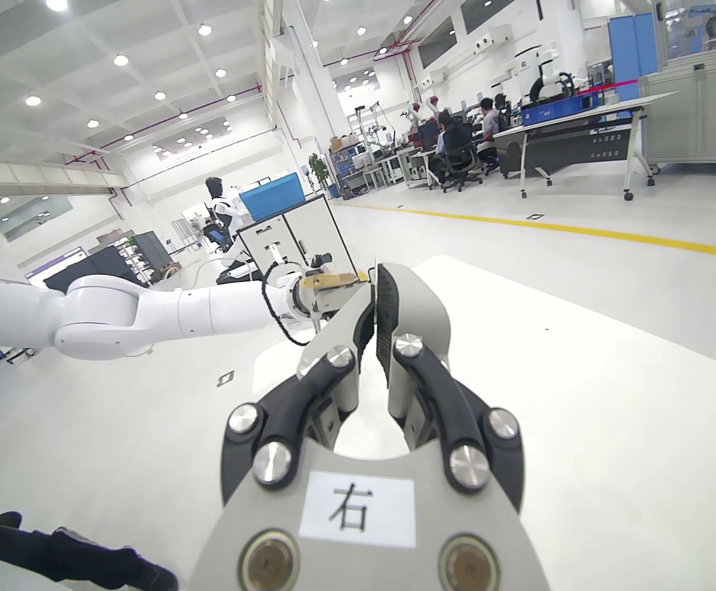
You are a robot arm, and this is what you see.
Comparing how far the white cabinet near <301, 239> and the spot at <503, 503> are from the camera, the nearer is the spot at <503, 503>.
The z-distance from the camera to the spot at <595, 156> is 2.16 m.
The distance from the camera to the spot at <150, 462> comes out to 1.60 m.
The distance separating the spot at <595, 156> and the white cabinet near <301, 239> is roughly 2.65 m.
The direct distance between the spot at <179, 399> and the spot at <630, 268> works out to 3.28 m.
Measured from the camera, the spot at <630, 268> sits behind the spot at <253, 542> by 1.33 m.
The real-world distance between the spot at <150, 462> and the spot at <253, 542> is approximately 2.36 m.
